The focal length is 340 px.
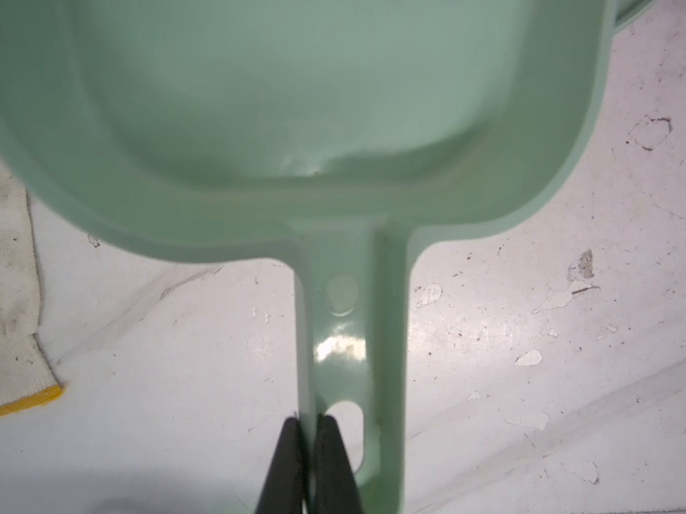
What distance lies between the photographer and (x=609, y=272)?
24.9cm

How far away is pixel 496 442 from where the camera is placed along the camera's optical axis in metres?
0.27

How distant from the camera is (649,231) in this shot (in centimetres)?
24.4

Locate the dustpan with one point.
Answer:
(281, 76)

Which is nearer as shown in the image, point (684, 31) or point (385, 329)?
point (385, 329)

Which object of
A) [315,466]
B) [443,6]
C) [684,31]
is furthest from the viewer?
[684,31]

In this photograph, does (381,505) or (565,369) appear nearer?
(381,505)

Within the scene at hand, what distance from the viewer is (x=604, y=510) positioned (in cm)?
28.8

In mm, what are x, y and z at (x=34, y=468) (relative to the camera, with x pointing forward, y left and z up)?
(262, 252, -161)

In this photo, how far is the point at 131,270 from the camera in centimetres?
23.2

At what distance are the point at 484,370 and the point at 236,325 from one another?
0.18 meters

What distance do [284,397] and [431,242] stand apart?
0.692ft

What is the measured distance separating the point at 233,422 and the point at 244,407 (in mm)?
16

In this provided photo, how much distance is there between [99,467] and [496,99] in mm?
353

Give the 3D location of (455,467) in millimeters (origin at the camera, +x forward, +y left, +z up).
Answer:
(275, -84, -149)

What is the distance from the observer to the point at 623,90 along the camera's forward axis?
22.5cm

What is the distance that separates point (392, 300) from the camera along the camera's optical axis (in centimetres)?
8.7

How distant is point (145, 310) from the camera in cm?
23.9
